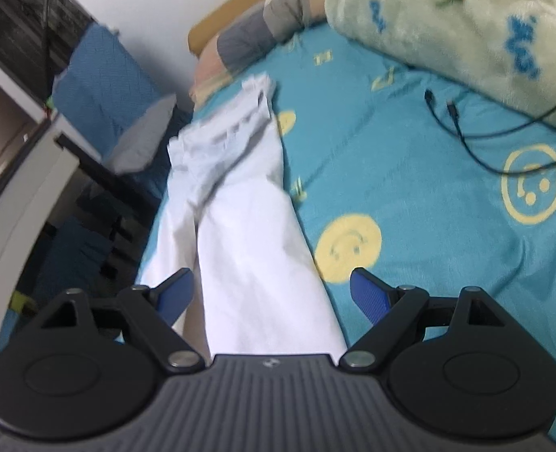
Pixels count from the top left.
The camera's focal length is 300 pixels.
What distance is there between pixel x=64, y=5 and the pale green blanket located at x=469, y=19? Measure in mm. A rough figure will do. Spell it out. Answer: One thousand seven hundred thirty-three millimetres
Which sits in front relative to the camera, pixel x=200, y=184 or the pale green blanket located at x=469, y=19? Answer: The pale green blanket located at x=469, y=19
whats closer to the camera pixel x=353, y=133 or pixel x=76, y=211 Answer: Pixel x=353, y=133
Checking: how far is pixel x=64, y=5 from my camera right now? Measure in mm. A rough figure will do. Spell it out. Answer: Nine hundred twenty-two millimetres
